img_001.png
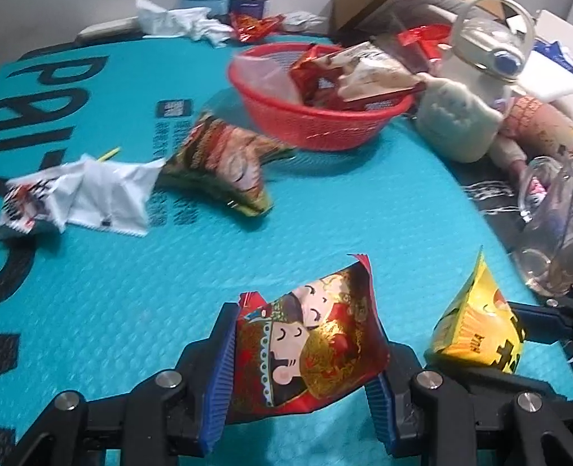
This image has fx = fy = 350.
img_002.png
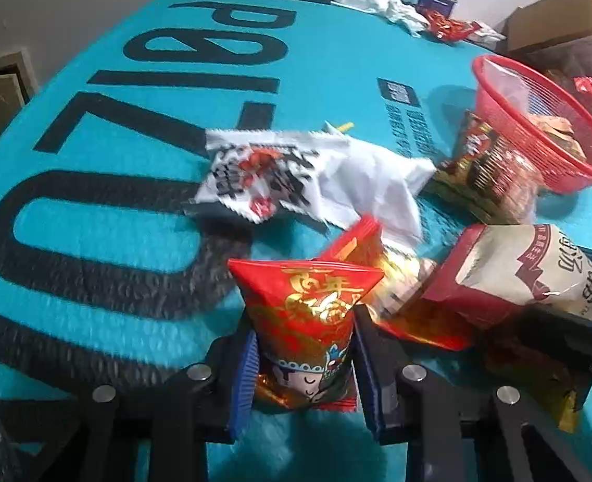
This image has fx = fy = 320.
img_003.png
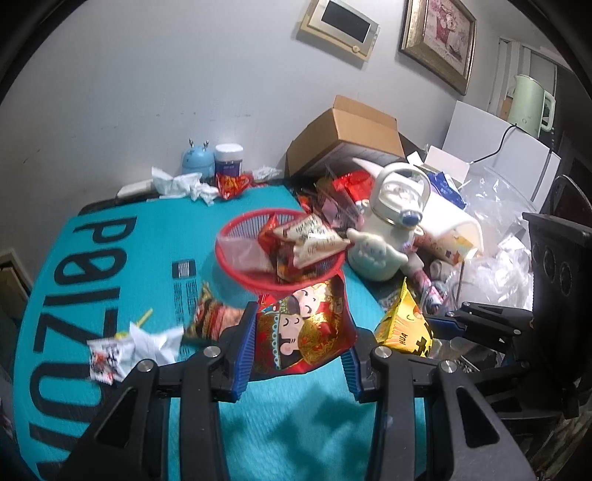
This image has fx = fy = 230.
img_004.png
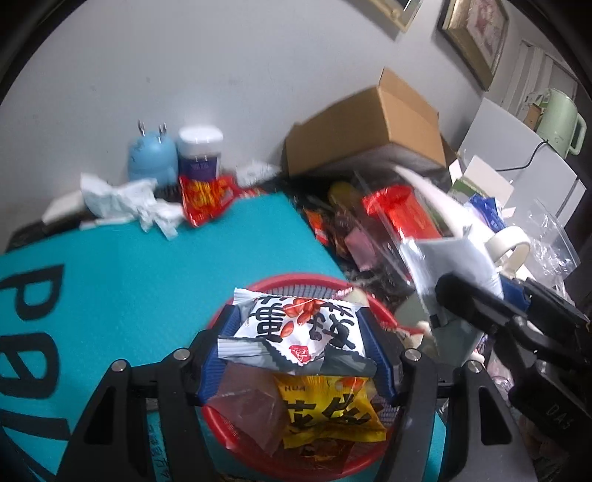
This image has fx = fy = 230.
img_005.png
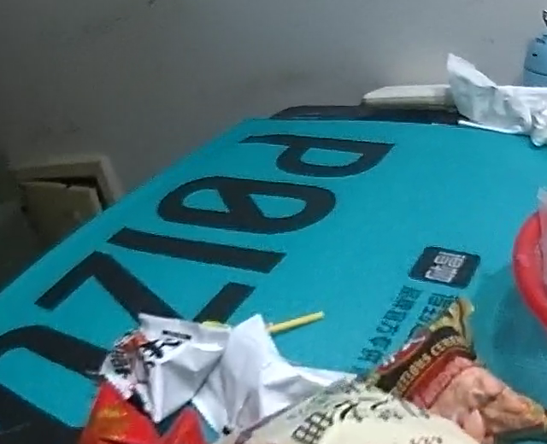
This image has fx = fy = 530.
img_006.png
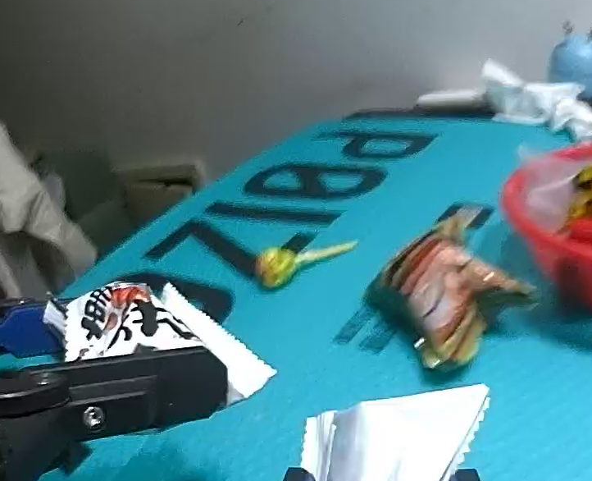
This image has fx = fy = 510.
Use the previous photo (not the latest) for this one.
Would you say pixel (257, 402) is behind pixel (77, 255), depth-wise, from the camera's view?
no

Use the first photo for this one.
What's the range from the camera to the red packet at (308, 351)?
0.10 metres

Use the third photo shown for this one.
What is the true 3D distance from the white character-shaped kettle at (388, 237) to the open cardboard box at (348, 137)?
0.25 metres

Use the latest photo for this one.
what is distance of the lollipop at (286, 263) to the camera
0.36 metres

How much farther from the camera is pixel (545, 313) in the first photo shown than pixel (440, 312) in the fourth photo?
0.03 metres

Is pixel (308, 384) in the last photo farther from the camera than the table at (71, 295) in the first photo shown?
yes

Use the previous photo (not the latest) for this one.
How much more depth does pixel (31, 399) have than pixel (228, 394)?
0.05 metres

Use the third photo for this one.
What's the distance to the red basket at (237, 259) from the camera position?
0.28 metres

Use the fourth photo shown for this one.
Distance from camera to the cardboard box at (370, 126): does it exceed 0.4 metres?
no

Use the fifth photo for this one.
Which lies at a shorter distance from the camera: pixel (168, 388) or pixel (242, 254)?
pixel (168, 388)

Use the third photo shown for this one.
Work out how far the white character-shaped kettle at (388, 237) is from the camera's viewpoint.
0.31 metres

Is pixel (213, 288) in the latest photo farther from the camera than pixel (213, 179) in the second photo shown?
yes

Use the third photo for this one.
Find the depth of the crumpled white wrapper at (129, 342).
0.18 metres

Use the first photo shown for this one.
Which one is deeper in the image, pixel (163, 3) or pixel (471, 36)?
pixel (163, 3)

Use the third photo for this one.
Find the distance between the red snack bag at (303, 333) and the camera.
0.10 metres

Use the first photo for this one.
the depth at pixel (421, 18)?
0.47 metres

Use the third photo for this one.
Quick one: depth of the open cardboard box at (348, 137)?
0.43 metres

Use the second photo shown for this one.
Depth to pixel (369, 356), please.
0.09 metres

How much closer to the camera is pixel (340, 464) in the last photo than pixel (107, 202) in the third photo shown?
0.32 metres

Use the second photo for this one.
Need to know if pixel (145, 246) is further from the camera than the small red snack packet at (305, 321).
yes

